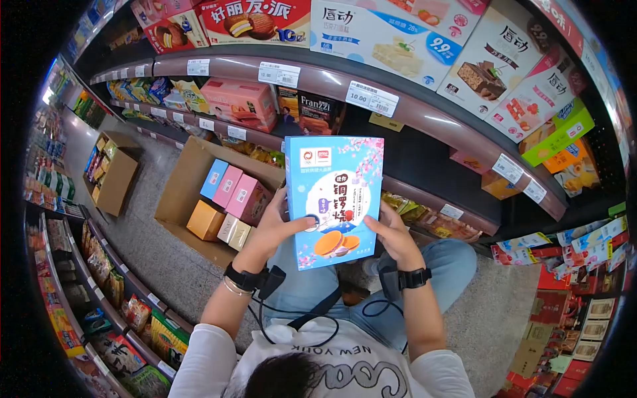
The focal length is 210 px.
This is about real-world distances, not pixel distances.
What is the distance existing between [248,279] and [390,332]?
1.244 feet

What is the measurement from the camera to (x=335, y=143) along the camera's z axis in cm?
30.1

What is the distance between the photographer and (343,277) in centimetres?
98.6

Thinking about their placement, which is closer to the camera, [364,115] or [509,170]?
[509,170]

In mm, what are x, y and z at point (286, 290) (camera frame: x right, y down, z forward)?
(-113, 221, 456)

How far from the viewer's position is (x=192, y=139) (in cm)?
54.8

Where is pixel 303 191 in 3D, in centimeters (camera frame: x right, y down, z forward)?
(-4.4, -1.2, 30.7)

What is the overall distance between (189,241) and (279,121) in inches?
19.95

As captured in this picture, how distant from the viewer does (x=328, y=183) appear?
31.7cm

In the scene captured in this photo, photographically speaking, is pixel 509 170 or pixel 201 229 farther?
pixel 201 229

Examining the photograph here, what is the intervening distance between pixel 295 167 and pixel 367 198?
135 mm

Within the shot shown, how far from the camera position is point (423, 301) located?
337 mm

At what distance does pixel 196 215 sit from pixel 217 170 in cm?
19.8

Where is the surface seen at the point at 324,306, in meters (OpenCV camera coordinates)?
(-0.020, 0.269, 0.462)

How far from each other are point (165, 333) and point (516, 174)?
4.489 feet

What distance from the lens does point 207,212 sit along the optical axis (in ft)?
2.154

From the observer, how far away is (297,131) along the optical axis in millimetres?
604

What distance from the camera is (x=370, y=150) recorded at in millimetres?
322

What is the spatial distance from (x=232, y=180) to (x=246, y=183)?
0.214 feet

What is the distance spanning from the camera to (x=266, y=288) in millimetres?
338
